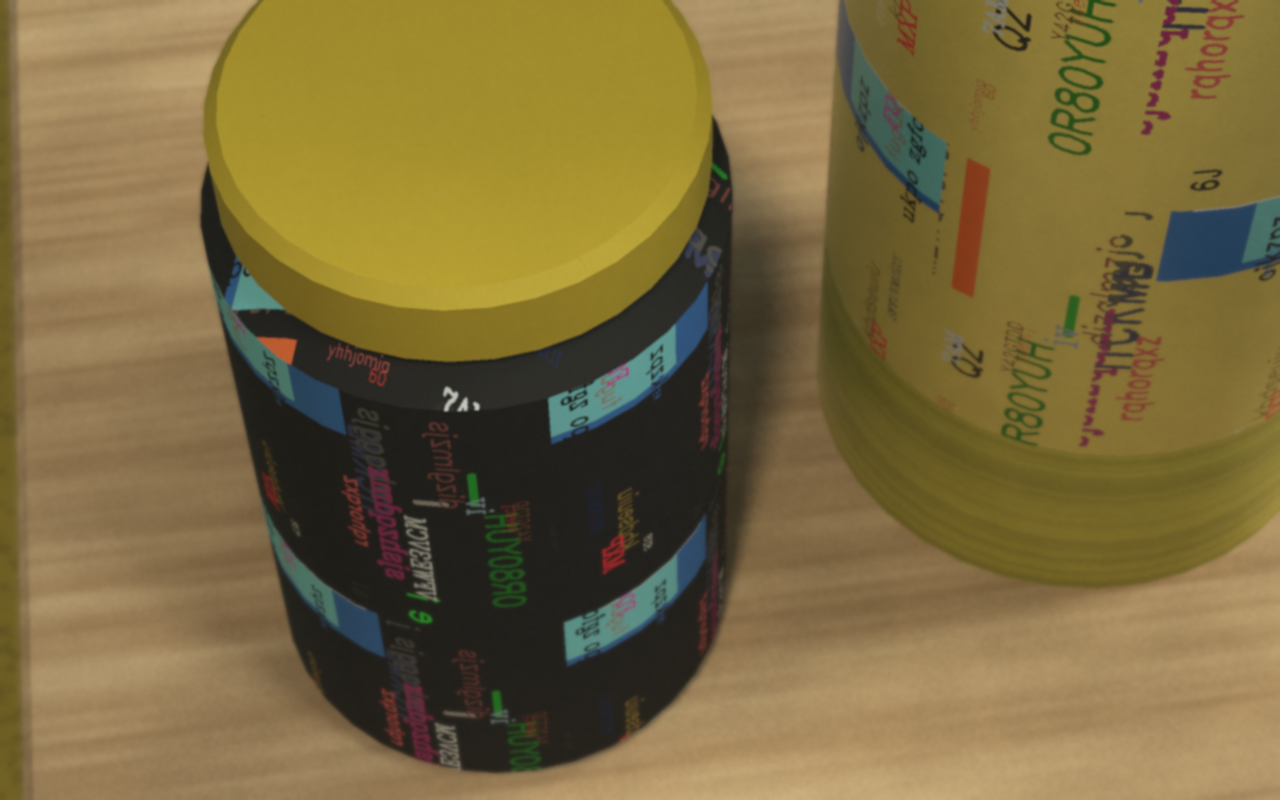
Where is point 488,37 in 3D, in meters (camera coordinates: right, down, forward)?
(-0.020, -0.048, 0.385)

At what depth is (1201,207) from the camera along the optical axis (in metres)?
0.40

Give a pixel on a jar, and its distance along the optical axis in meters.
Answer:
[480, 357], 0.371 meters

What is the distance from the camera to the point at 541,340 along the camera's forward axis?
0.37 m

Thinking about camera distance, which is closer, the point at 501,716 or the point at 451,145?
the point at 451,145

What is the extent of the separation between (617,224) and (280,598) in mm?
141

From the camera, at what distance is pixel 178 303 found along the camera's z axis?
0.52m

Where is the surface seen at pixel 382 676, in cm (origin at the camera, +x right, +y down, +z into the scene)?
(-3.9, 4.2, 44.1)

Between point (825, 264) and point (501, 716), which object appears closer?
point (501, 716)

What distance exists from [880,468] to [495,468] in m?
0.11

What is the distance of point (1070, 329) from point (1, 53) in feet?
3.75

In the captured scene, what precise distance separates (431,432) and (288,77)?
1.97 inches

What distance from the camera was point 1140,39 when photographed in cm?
37.2

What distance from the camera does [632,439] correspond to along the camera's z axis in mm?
394

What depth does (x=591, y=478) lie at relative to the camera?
396mm

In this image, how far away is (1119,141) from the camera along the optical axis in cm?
38.9

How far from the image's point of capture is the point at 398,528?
0.40 m
